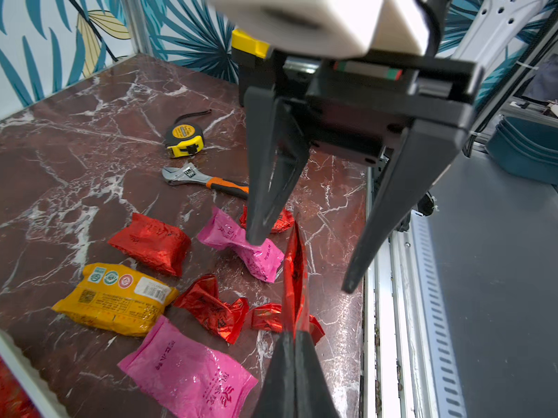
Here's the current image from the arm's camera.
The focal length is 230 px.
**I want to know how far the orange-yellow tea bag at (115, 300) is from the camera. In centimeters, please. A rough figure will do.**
Around 28 cm.

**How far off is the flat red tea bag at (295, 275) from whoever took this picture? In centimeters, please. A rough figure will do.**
12 cm or so.

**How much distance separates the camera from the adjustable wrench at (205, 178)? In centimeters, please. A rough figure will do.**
Roughly 44 cm.

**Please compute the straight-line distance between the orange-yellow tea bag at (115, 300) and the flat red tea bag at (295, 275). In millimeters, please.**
Approximately 259 mm.

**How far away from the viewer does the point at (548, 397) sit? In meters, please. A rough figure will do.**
Looks like 0.30 m.

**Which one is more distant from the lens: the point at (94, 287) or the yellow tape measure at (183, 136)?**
The yellow tape measure at (183, 136) is farther.

